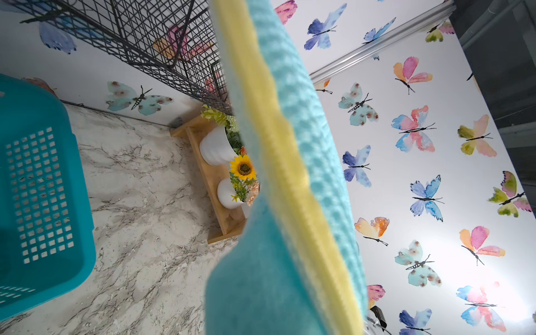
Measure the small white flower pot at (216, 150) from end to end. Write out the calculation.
Real size ≈ 9.8 cm
Endpoints: (209, 133), (223, 163)
Size in the image = √((223 - 209)² + (163 - 133)²) = 33 px
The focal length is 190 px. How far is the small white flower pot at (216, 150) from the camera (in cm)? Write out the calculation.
Distance = focal length × real size / size in the image = 190 × 9.8 / 33 = 56.4 cm
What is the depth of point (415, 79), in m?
0.642
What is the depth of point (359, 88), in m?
0.692
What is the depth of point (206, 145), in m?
0.591
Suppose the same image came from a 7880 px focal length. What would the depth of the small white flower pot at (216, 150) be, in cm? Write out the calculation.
Distance = focal length × real size / size in the image = 7880 × 9.8 / 33 = 2340.1 cm
